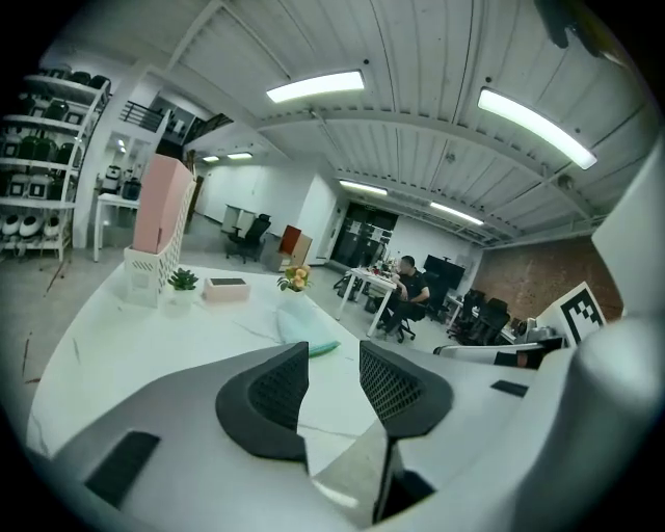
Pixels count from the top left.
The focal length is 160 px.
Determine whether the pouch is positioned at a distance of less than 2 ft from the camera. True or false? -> true
